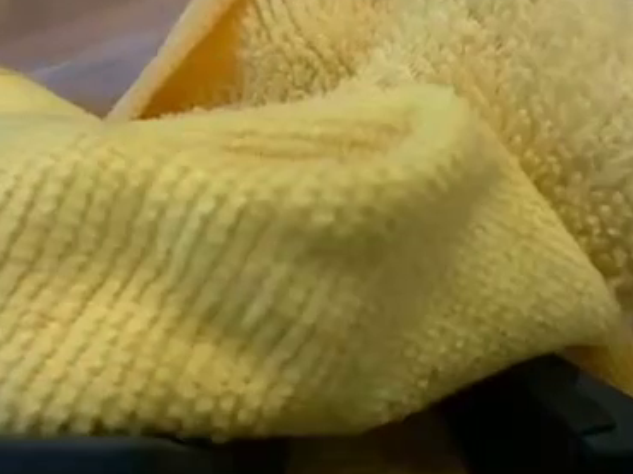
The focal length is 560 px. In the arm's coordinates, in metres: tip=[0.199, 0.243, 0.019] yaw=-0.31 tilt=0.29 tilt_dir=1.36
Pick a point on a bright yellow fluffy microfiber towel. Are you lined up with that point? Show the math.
Bright yellow fluffy microfiber towel: pixel (308, 207)
Going straight down, the gripper lands at: (376, 329)
Error right in the image ~ -0.010 m
Error up in the image ~ 0.024 m
Image right, in the arm's axes = (cos(yaw), sin(yaw)) = (cos(-0.31), sin(-0.31)) = (0.952, -0.305)
Image up, in the arm's axes = (-sin(yaw), cos(yaw)) = (0.305, 0.952)
Move = error right * image right + error up * image up = -0.010 * (0.952, -0.305) + 0.024 * (0.305, 0.952) = (-0.002, 0.026) m
Goal = tip + move = (0.199, 0.243) + (-0.002, 0.026) = (0.197, 0.269) m
Distance to move = sqrt((-0.002)**2 + 0.026**2) = 0.026 m
Lined up (within 0.02 m)? 0.026 >= 0.02, so no
